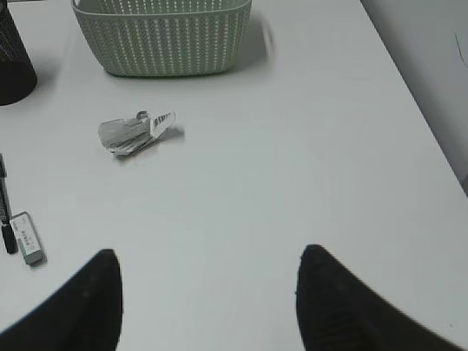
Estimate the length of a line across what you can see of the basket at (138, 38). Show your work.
True span ≈ 16.6 cm
Edges: (86, 38), (241, 38)
Span in the image = 241 − 86 = 155 px
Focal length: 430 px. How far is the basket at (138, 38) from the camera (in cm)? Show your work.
Distance from the camera = focal length × true span ÷ span in the image = 430 × 16.6 ÷ 155 = 46.1 cm
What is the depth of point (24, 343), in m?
0.07
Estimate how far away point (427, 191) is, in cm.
40.1
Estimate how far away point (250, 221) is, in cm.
38.3
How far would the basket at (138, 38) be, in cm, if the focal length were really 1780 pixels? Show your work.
Distance from the camera = focal length × true span ÷ span in the image = 1780 × 16.6 ÷ 155 = 190.6 cm
